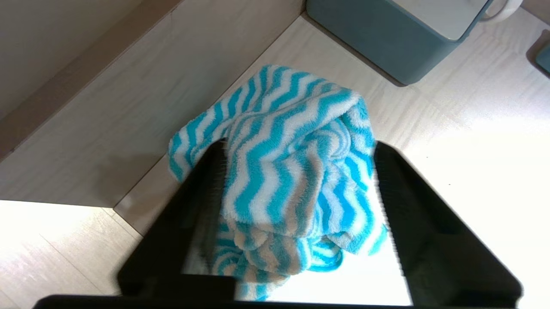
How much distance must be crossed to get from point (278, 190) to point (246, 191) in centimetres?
1.9

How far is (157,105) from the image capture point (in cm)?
22.5

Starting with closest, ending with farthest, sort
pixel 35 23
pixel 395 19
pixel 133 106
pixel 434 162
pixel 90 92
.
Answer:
pixel 35 23, pixel 90 92, pixel 133 106, pixel 395 19, pixel 434 162

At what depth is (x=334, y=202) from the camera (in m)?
0.203

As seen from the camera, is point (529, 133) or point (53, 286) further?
point (529, 133)

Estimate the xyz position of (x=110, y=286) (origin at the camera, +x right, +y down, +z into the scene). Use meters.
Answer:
(-0.159, 0.123, 0.263)

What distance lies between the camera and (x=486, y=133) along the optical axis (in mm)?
324

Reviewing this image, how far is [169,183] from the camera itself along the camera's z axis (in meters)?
0.285

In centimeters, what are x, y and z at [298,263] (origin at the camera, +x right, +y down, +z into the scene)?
(1.5, 7.0, 18.5)

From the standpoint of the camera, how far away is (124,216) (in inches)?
10.90

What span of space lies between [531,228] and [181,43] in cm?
39.6

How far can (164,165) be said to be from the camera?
0.290m

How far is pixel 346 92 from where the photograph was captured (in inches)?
7.98

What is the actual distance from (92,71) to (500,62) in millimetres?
436

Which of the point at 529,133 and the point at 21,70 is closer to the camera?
the point at 21,70

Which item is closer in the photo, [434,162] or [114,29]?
[114,29]

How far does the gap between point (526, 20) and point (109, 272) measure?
576 millimetres

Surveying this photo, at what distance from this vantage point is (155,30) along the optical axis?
16.9 cm

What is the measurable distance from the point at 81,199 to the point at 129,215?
59mm

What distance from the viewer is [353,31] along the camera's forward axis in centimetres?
30.0

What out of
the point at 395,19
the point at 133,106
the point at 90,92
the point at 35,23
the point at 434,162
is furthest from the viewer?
the point at 434,162

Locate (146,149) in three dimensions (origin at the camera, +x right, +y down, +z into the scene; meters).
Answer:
(-0.121, -0.008, 0.257)

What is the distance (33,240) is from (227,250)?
20.6 cm
